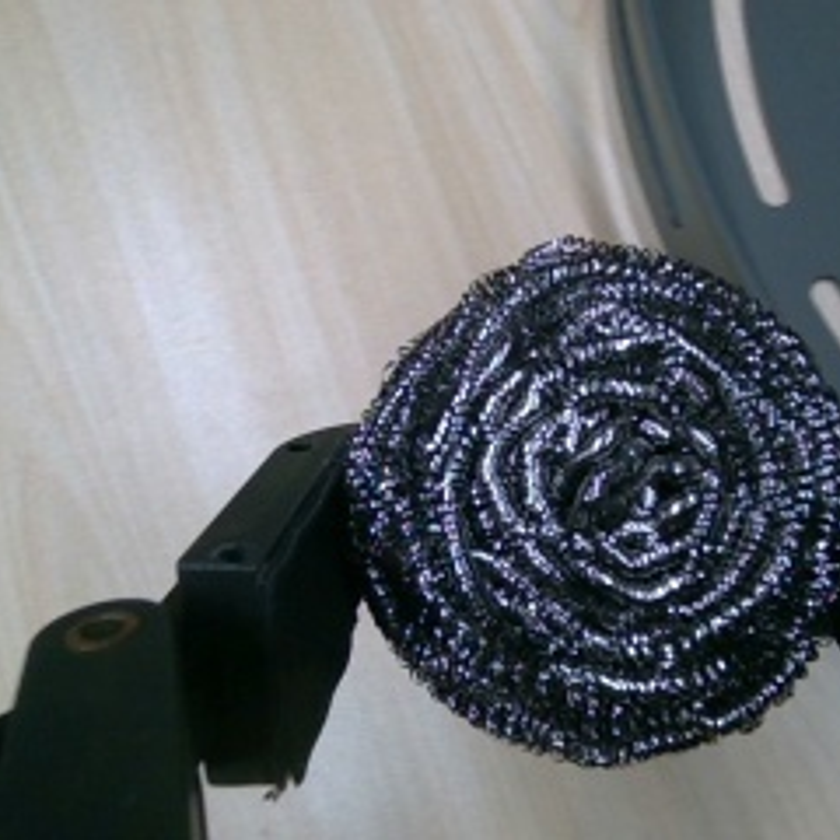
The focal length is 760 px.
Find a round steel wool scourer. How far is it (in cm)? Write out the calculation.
Pixel: (603, 467)
Edge pixels: (491, 731), (717, 280)
Apparent span = sqrt((717 - 491)^2 + (731 - 280)^2) = 504 px
Physical span ≈ 5.3 cm
Distance from the camera = focal length * physical span / apparent span = 760 * 5.3 / 504 = 8.0 cm
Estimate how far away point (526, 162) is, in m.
0.191
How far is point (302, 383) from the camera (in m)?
0.188
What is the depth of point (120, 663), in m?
0.061
